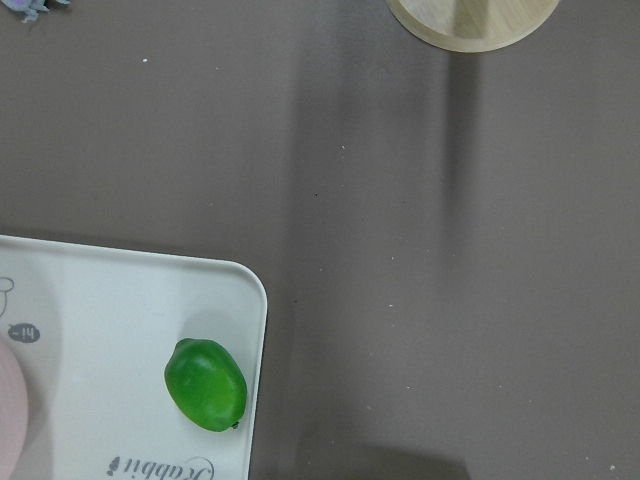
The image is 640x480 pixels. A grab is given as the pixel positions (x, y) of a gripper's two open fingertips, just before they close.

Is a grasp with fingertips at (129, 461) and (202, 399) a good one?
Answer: No

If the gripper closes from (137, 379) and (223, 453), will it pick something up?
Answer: No

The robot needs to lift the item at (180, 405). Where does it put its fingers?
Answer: [[170, 341], [253, 419]]

